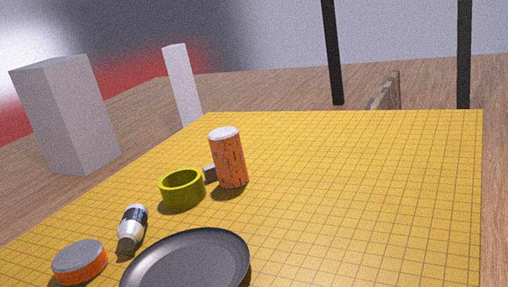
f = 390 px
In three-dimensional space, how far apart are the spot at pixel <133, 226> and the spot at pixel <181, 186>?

around 5.1 inches

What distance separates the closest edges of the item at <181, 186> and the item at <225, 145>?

around 1.2 inches

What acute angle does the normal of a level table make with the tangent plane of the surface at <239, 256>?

around 69°

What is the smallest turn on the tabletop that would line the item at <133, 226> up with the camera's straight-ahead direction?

around 1°

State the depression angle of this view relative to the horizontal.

around 23°

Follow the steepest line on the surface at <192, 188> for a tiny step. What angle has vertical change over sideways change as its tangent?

around 90°

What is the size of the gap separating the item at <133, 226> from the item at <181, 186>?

around 1.8 inches

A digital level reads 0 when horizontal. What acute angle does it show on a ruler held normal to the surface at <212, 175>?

around 0°

